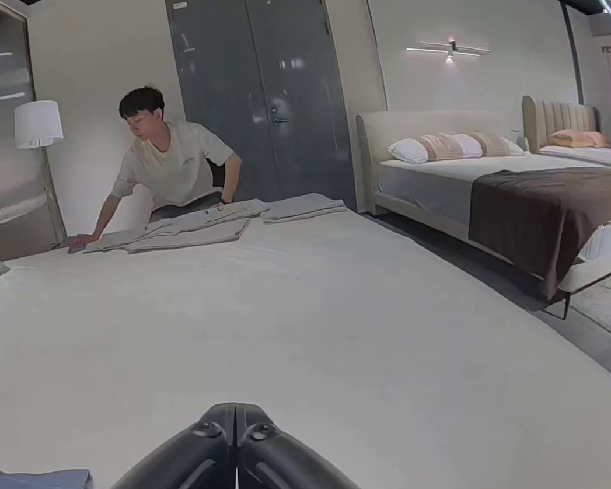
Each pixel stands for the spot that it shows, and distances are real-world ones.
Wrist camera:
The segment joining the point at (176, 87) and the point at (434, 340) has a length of 290 cm.
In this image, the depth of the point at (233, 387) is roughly 37 cm.
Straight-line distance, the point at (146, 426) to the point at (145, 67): 302 cm.
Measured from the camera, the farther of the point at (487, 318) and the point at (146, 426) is the point at (487, 318).
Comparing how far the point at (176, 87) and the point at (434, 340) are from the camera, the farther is the point at (176, 87).
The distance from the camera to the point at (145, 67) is 242 cm.
